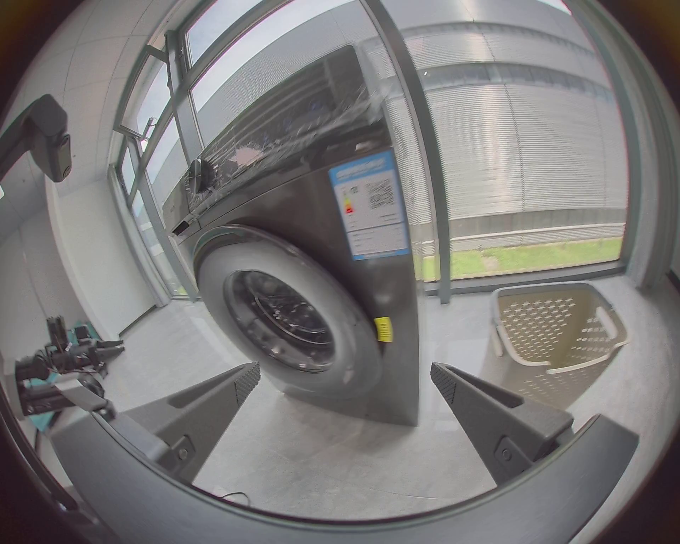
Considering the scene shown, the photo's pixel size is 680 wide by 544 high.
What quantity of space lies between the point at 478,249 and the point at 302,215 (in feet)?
3.219

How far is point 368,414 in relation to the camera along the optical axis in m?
0.495

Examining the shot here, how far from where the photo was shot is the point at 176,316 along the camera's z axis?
6.380 ft

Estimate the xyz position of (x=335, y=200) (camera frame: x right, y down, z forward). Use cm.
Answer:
(-0.6, -8.0, 19.8)

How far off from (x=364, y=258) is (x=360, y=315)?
3.90 inches

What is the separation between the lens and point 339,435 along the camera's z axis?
50.2cm

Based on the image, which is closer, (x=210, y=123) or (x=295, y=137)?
(x=295, y=137)

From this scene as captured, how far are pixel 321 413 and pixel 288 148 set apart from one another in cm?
79.2

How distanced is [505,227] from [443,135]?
53.5 centimetres

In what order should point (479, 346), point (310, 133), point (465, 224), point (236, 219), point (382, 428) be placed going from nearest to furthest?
1. point (310, 133)
2. point (236, 219)
3. point (382, 428)
4. point (479, 346)
5. point (465, 224)

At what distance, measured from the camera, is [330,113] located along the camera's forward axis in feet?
0.467

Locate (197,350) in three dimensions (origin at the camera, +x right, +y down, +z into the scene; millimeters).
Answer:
(-1119, 614, 1151)

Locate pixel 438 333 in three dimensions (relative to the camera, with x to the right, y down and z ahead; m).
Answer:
(0.451, 0.283, 0.766)

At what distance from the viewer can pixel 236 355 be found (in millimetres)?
1015

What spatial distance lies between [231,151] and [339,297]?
0.264 metres

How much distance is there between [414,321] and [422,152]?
680 mm

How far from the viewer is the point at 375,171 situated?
168 mm

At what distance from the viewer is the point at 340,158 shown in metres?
0.171

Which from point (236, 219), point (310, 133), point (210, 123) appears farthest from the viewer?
point (210, 123)

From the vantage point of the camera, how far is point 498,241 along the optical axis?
2.519 ft

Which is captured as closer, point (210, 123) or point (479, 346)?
point (479, 346)

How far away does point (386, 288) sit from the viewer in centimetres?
23.5

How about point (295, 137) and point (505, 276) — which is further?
point (505, 276)
